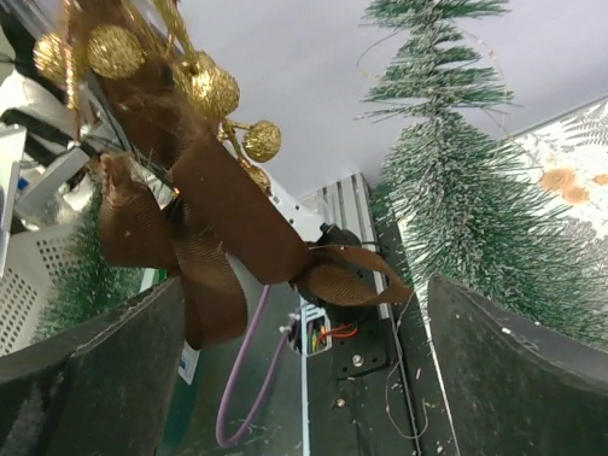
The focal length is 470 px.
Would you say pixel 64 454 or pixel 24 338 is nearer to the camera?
pixel 64 454

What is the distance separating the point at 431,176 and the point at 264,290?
51.3 centimetres

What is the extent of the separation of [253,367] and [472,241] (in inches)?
18.02

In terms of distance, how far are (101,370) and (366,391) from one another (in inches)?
19.96

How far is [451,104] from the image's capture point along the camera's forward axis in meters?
0.268

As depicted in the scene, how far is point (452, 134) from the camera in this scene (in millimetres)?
273

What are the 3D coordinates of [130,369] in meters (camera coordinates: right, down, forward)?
(-0.038, 0.031, 0.104)

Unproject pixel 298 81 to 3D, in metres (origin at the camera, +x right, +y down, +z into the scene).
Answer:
(-0.009, -0.235, 0.758)

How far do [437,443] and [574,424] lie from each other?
466 millimetres

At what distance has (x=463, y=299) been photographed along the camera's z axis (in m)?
0.116

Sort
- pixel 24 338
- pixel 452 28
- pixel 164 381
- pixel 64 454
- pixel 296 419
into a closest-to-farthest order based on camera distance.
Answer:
pixel 64 454 → pixel 164 381 → pixel 452 28 → pixel 296 419 → pixel 24 338

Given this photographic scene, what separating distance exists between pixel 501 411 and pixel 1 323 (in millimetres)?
764

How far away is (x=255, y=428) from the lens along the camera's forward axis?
1.960ft

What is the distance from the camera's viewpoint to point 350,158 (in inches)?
33.58

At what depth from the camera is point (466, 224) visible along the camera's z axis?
0.287 meters

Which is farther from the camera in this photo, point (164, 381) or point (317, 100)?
point (317, 100)

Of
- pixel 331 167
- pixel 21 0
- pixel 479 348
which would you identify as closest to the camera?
pixel 479 348

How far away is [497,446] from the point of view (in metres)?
0.094

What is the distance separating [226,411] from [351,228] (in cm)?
33.6

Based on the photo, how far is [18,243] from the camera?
0.721 metres

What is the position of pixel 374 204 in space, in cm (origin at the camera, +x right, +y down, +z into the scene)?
(12.2, -4.1, 81.5)

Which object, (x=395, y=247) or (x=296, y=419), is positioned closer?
(x=296, y=419)

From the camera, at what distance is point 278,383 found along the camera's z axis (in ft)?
2.067
